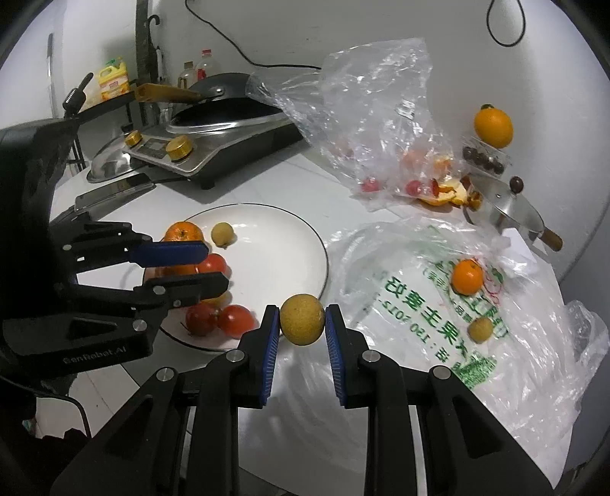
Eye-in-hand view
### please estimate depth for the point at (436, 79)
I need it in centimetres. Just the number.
39.2

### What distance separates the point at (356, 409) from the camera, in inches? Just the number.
5.5

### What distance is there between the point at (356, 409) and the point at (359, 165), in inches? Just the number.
12.8

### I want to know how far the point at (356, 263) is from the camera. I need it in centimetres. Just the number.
20.5

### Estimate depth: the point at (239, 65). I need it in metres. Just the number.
0.587

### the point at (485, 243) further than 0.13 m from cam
yes

